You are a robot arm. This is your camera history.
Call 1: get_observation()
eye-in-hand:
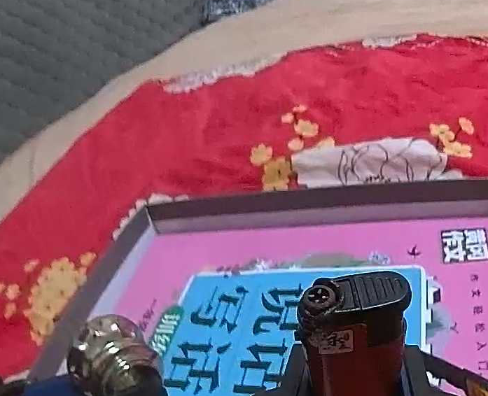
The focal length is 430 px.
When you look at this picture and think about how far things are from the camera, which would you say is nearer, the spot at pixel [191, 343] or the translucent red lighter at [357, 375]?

The translucent red lighter at [357, 375] is nearer the lens.

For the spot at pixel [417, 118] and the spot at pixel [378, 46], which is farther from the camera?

The spot at pixel [378, 46], it's more distant.

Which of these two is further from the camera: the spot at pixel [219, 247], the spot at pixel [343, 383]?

The spot at pixel [219, 247].

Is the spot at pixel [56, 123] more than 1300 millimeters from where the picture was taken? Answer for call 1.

No.

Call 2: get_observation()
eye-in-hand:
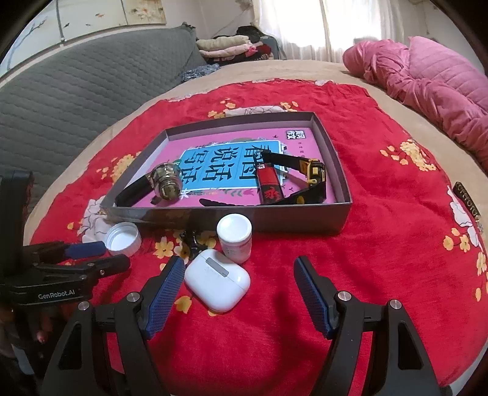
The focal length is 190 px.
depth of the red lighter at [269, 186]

199 millimeters, roughly.

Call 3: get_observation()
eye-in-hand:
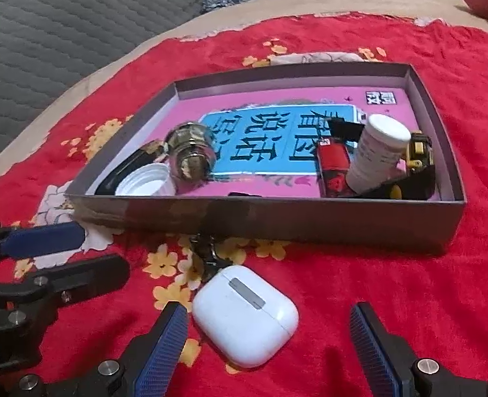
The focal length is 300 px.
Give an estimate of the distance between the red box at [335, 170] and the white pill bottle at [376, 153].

Looks like 43 millimeters.

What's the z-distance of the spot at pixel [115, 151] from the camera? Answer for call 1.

Roughly 594 millimeters from the viewpoint.

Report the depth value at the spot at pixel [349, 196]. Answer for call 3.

The camera is 175 millimeters from the spot at pixel [349, 196].

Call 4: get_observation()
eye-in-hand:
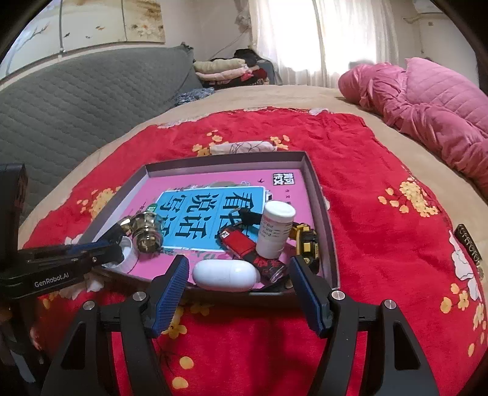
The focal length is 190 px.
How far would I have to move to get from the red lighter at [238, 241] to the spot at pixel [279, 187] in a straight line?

I get 116 millimeters.

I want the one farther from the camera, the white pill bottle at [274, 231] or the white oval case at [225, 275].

The white pill bottle sits farther back.

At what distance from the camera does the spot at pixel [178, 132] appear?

552 millimeters.

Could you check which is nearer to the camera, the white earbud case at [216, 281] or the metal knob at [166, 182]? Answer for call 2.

Closer: the white earbud case

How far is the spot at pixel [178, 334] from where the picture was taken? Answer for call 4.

I'd estimate 136 millimeters.

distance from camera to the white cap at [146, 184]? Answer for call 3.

It's about 253 millimeters away.

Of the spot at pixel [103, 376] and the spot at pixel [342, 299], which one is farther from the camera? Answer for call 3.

I'd go with the spot at pixel [342, 299].

